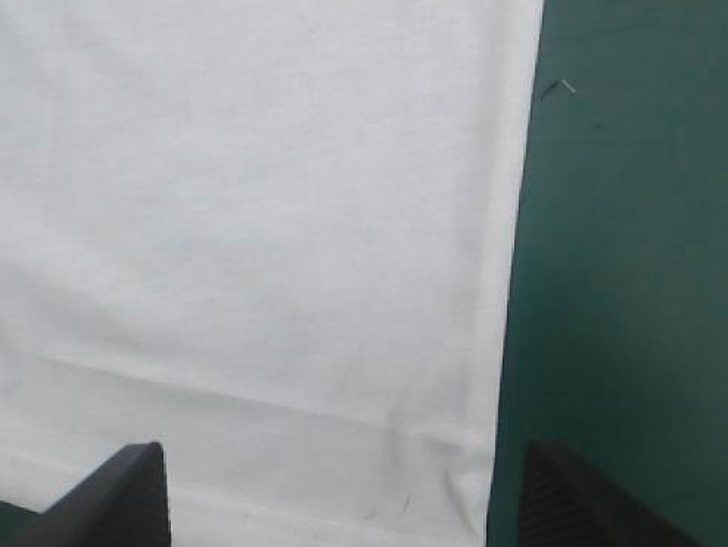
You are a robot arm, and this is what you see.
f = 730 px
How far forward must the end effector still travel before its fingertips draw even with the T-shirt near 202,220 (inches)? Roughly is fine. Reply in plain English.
The along-axis distance from the fingertips to the T-shirt near 202,220 works out to 5 inches.
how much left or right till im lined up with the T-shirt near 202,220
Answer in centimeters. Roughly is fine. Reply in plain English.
Centering the tool tip on the T-shirt near 202,220 calls for a sideways translation of 4 centimeters left.
